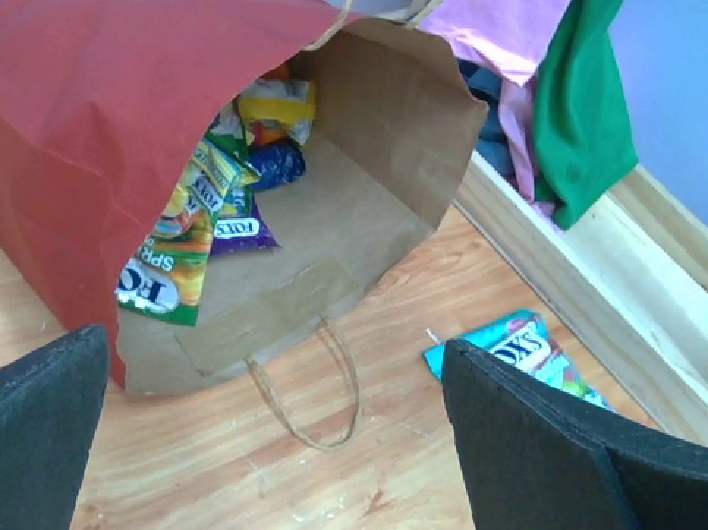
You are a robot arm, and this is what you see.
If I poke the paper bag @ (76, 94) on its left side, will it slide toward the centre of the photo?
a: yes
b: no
a
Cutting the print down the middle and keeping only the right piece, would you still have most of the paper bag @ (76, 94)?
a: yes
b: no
b
